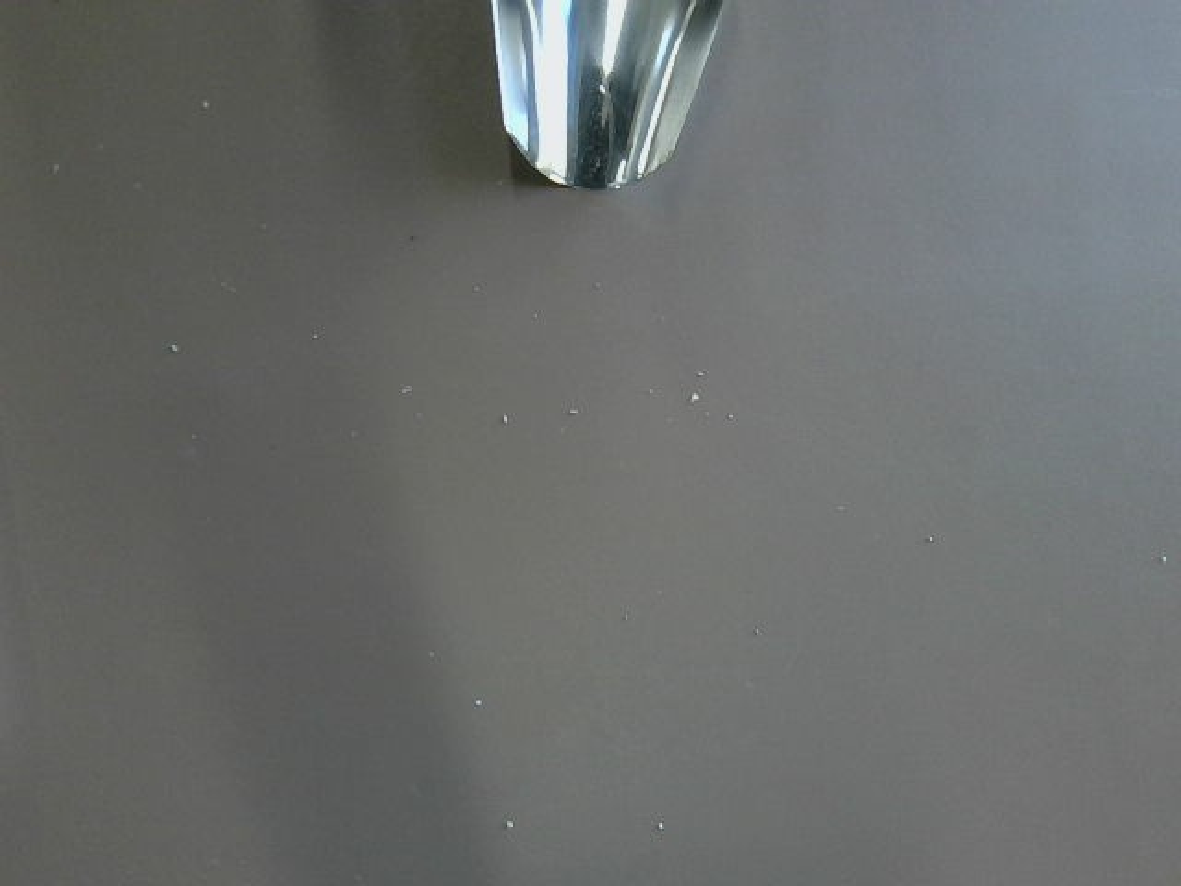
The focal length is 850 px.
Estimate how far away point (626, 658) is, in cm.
36.8
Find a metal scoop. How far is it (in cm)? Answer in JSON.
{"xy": [604, 83], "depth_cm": 32.6}
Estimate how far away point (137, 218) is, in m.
0.344
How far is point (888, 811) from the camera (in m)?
0.380
